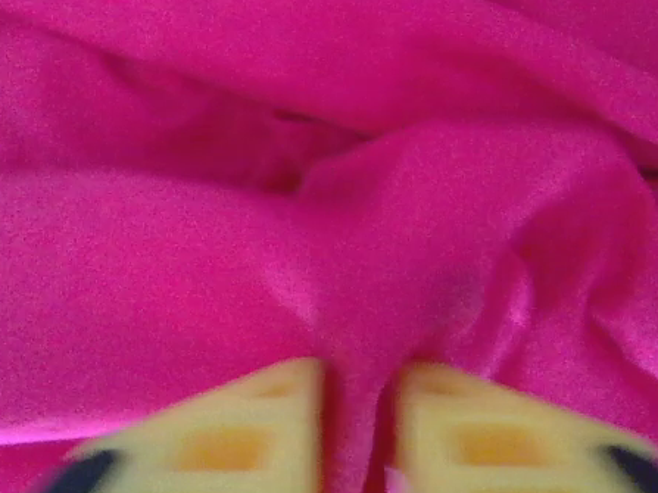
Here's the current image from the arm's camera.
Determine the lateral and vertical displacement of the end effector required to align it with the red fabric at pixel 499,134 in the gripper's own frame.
Go 3.2 centimeters right and 2.3 centimeters up.
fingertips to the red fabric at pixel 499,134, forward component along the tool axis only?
Roughly 5.0 centimeters ahead of the tips.
